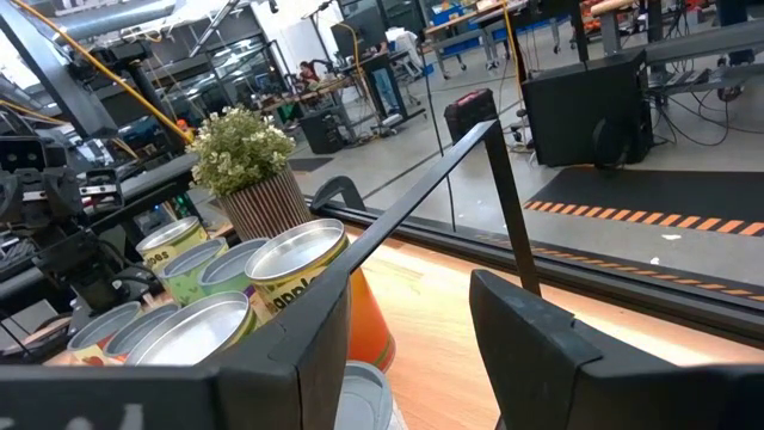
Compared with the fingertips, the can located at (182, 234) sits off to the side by 22 cm left.
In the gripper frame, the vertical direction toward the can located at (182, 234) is down.
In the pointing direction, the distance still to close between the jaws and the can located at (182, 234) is 28 cm.
